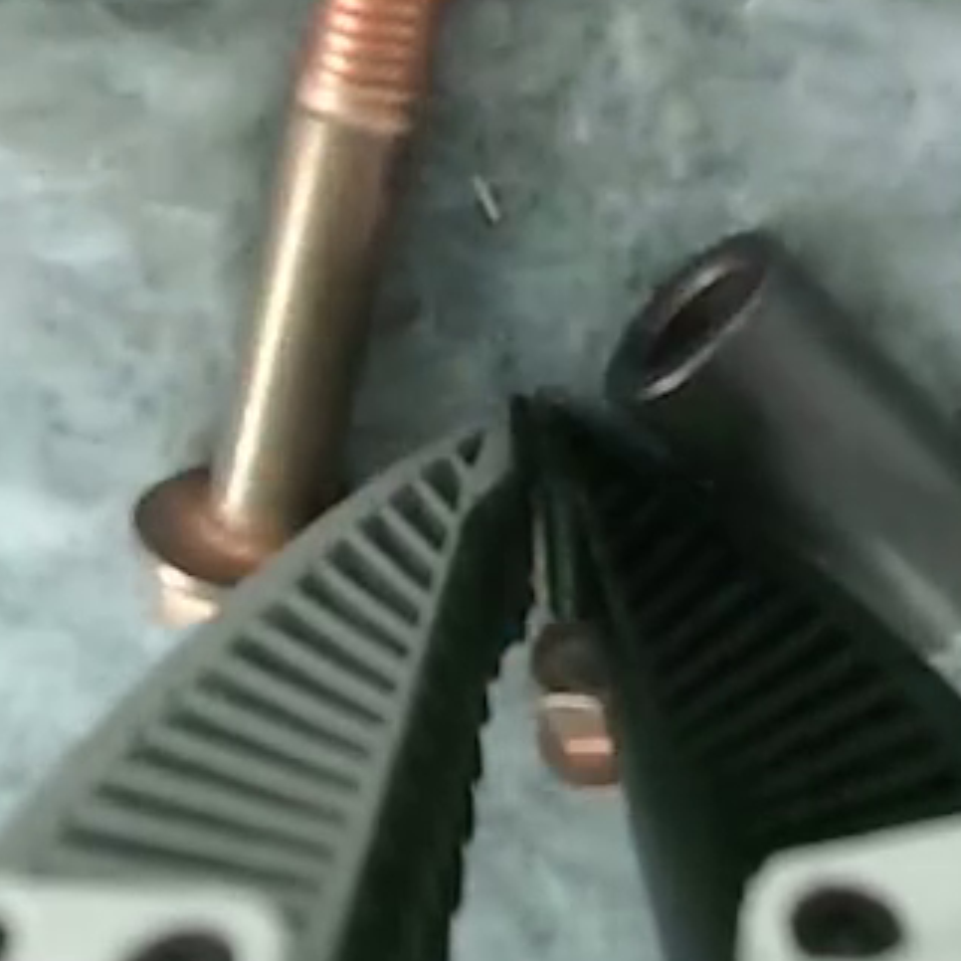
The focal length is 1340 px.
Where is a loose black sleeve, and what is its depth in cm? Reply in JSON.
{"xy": [819, 434], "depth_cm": 10.5}
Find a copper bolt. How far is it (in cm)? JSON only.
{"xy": [329, 156], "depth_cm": 10.1}
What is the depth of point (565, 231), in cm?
10.8
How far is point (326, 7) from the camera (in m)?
0.097
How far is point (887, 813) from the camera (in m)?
0.082
